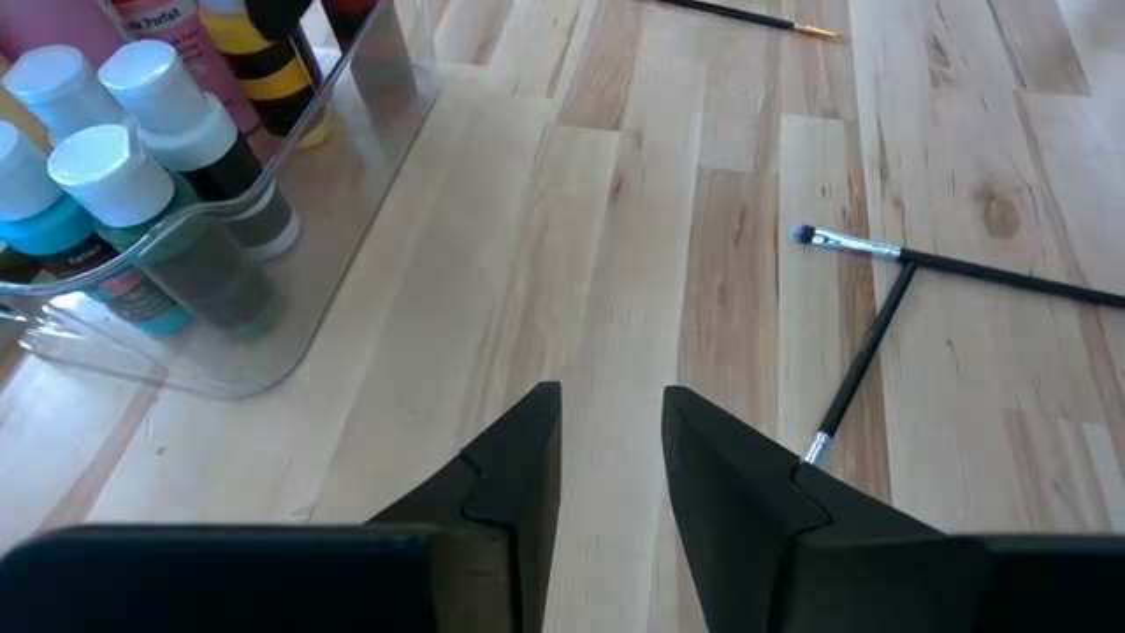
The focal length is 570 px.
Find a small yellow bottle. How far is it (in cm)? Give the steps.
Position in the image: (278, 81)
Endpoints: (235, 73), (292, 39)
Apparent size = sqrt((292 - 235)**2 + (73 - 39)**2) = 66 px
Actual size ~ 3.2 cm
Distance from the camera = focal length * actual size / apparent size = 570 * 3.2 / 66 = 27.6 cm
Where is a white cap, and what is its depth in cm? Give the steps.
Position in the image: (102, 167)
Endpoints: (83, 205), (142, 146)
Apparent size = sqrt((142 - 83)**2 + (205 - 146)**2) = 83 px
Actual size ~ 2.6 cm
Distance from the camera = focal length * actual size / apparent size = 570 * 2.6 / 83 = 17.9 cm
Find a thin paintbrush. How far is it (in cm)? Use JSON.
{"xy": [814, 236], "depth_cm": 27.9}
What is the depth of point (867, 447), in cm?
22.8
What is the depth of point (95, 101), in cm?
20.8
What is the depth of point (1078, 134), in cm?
31.2
